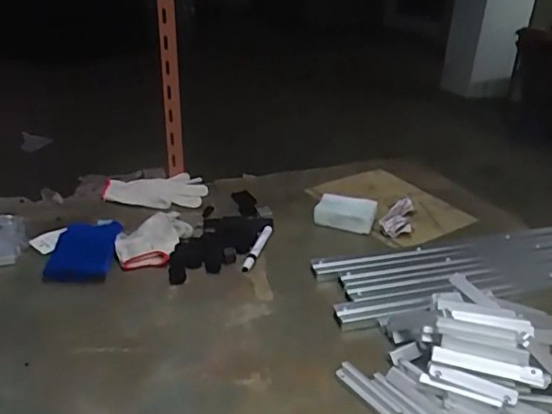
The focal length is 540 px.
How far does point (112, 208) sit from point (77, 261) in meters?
0.234

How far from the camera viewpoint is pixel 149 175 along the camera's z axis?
3.942ft

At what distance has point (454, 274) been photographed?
884 millimetres

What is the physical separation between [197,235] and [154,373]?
0.362m

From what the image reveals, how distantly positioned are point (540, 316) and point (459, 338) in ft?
0.606

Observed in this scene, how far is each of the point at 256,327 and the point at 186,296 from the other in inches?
5.26

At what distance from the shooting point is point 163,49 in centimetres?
106.6

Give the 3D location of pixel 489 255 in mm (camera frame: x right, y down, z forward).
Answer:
(370, 85, 944)

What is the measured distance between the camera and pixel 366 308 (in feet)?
2.696

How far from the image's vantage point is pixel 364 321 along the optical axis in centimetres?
80.1

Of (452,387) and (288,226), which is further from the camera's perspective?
(288,226)

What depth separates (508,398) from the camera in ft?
2.064

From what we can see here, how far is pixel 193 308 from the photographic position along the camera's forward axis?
0.831m

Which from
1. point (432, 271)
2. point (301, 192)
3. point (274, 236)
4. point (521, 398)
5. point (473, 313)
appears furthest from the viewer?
point (301, 192)

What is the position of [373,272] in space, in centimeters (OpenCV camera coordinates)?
(16.0, 10.7, 89.3)

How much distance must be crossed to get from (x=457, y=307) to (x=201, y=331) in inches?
13.91

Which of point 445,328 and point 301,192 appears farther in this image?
point 301,192

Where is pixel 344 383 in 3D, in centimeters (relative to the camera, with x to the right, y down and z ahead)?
(8.8, 22.6, 69.6)

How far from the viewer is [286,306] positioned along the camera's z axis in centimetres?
84.5

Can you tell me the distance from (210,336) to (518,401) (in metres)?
0.400

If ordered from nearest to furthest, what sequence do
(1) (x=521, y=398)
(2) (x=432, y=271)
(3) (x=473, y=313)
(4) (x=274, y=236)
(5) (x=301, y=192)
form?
(1) (x=521, y=398) → (3) (x=473, y=313) → (2) (x=432, y=271) → (4) (x=274, y=236) → (5) (x=301, y=192)

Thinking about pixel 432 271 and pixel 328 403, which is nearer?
pixel 328 403

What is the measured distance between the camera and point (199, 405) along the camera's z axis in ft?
2.171
